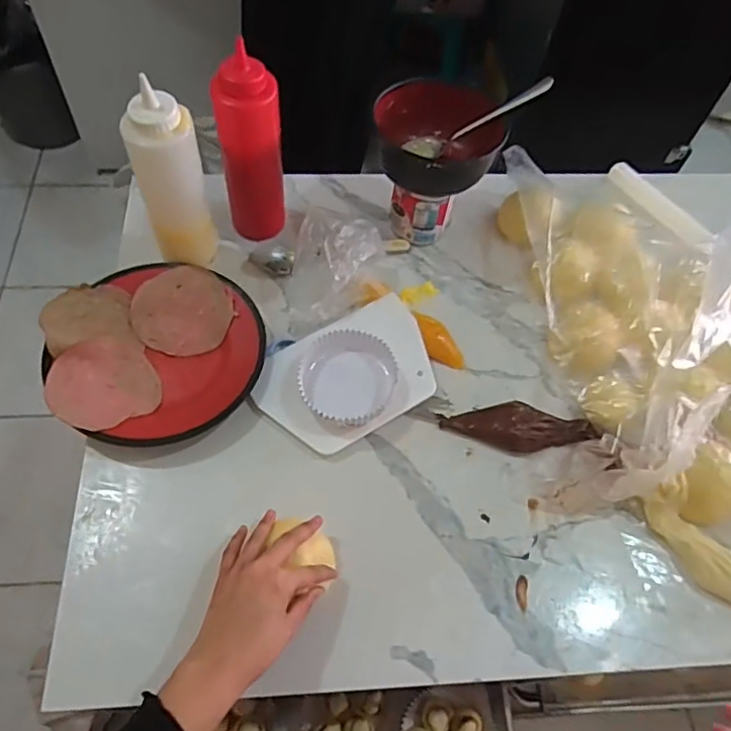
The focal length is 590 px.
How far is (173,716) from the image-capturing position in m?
0.382

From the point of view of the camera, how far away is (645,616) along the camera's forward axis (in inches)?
20.45

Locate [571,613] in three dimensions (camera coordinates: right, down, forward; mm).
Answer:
(181, 218, 520)

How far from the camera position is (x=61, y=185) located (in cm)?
184.7

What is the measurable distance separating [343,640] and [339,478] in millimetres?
144

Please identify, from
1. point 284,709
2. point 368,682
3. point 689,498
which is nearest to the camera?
point 368,682

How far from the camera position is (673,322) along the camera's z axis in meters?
0.549

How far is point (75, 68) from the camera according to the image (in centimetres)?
158.0

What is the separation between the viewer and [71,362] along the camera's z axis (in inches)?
22.91

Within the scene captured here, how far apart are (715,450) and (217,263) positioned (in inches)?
21.78

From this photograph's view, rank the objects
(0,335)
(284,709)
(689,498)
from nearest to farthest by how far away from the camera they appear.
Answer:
(689,498)
(284,709)
(0,335)

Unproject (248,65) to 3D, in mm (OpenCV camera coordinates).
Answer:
(-110, -280, 553)

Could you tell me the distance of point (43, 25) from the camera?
1486mm

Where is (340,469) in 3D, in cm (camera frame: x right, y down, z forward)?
(-2.5, 10.2, 57.5)

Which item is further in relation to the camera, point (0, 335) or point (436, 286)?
point (0, 335)

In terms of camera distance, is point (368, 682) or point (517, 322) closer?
point (368, 682)

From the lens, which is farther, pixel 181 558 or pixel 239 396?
pixel 239 396

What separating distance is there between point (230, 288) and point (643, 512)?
1.566 feet

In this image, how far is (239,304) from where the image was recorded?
0.635 metres

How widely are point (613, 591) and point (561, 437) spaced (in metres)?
0.148

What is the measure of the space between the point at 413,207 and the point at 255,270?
0.645ft

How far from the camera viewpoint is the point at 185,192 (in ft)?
1.915

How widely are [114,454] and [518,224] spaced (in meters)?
0.516
